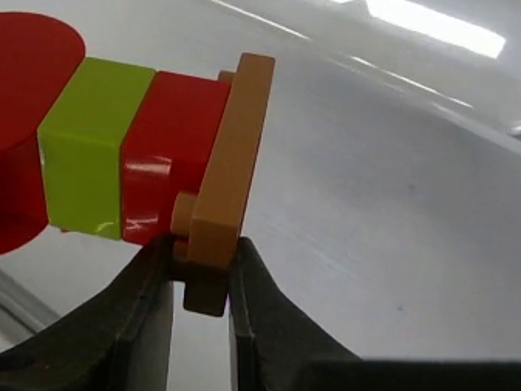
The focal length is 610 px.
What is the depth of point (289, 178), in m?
0.326
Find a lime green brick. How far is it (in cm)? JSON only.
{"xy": [82, 132], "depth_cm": 13.2}
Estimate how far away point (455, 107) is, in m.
0.276
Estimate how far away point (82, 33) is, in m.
0.384
